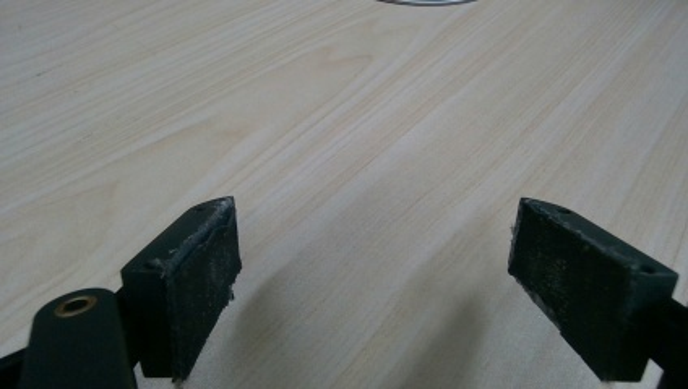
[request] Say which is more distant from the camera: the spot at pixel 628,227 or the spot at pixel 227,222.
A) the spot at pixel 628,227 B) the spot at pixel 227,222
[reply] A)
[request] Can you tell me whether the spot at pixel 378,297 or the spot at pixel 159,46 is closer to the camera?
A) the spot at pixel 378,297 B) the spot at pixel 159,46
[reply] A)
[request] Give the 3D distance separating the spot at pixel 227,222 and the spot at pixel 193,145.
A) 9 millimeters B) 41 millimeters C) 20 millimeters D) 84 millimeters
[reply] D)
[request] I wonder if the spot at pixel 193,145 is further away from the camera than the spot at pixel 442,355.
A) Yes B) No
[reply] A)
